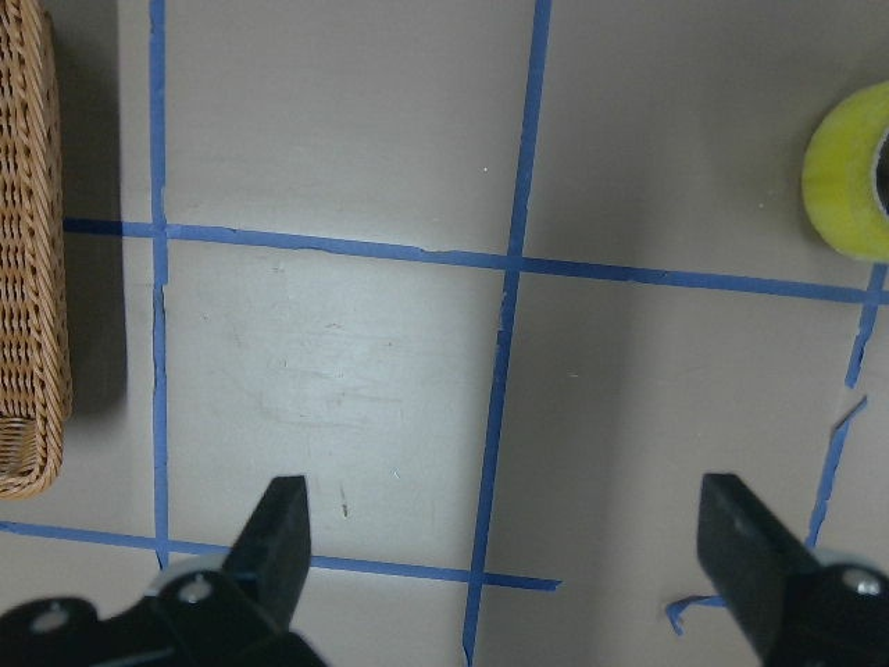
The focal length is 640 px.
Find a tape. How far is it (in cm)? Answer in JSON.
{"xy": [848, 156], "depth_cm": 37.3}
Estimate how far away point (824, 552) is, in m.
0.46
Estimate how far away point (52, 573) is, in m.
0.48
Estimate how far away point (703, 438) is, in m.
0.45
